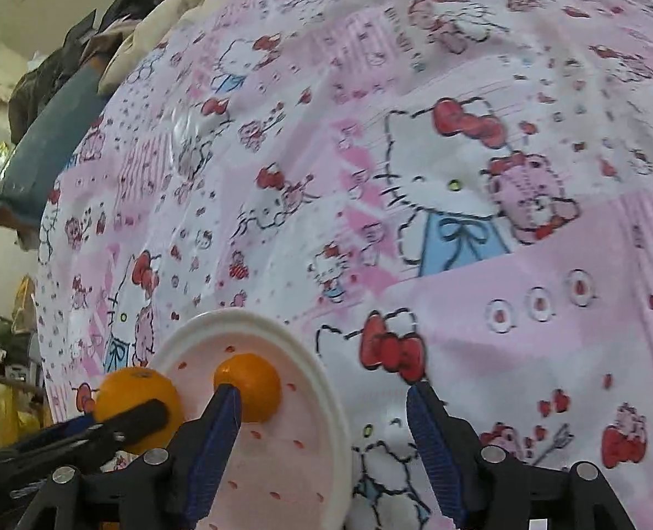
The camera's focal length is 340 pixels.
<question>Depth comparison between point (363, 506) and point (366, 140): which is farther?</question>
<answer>point (366, 140)</answer>
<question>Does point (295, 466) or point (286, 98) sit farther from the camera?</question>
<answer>point (286, 98)</answer>
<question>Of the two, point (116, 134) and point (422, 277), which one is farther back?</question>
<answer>point (116, 134)</answer>
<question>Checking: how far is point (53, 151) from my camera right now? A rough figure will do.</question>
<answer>approximately 42cm</answer>
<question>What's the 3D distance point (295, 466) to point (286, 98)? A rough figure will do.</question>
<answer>approximately 33cm</answer>
